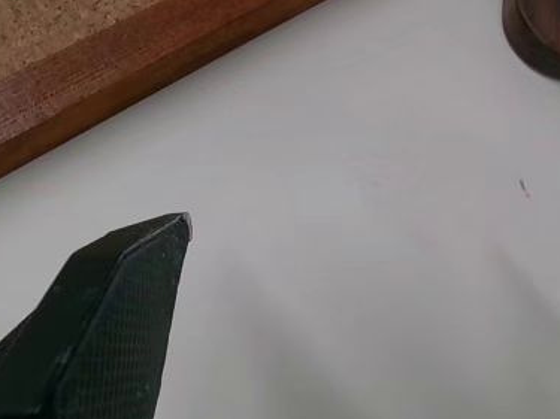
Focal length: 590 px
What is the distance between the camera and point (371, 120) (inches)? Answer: 7.0
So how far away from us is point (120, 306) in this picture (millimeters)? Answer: 75
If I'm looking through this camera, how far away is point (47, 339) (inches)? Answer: 2.6
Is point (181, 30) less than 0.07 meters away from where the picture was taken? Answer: No
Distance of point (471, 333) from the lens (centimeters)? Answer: 16.0
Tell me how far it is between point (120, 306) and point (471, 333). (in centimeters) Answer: 11.4
